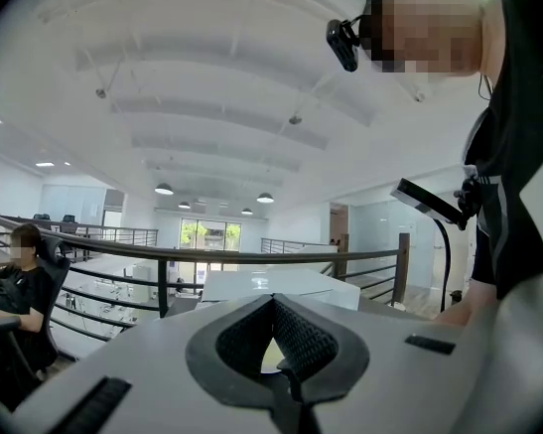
Could you estimate how far the spot at (253, 91) is from the camera?
(a) 0.7 m
(b) 2.3 m
(c) 1.3 m

(b) 2.3 m

What depth does the camera see the spot at (155, 274) at?
(a) 3.6 m
(b) 2.4 m
(c) 8.3 m
(d) 5.5 m

(d) 5.5 m

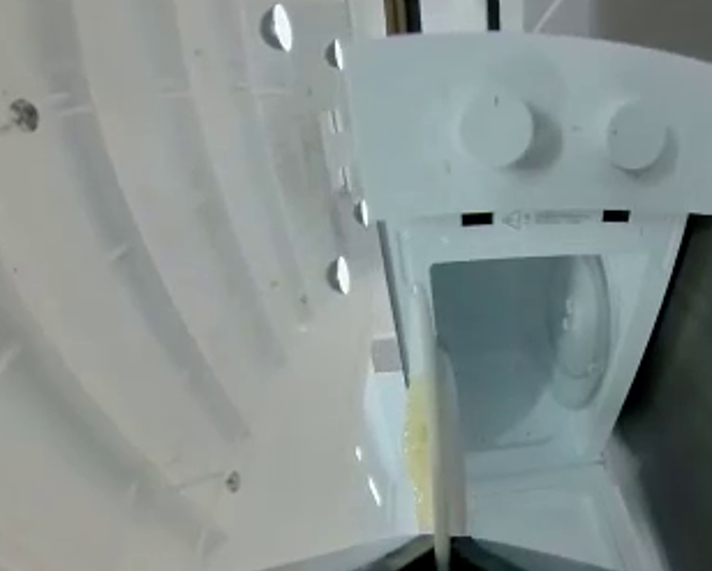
Could you estimate how far the spot at (202, 380) is from the camera?
(a) 5.7 m
(b) 3.9 m
(c) 2.7 m

(b) 3.9 m

What depth does the camera see the spot at (179, 394) at?
(a) 0.8 m
(b) 1.7 m
(c) 3.5 m

(c) 3.5 m

